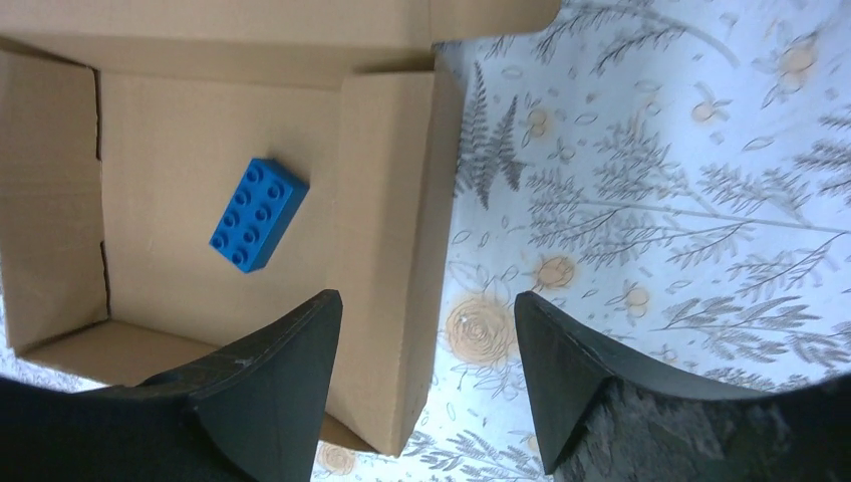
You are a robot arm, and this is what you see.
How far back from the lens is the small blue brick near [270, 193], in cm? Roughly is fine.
Depth: 25 cm.

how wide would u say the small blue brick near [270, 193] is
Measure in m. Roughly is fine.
Probably around 0.04 m.

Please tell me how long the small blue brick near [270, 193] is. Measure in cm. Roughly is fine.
Roughly 7 cm.

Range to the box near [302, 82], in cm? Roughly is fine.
Looks like 25 cm.

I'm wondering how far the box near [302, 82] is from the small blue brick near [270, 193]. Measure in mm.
67 mm or so.

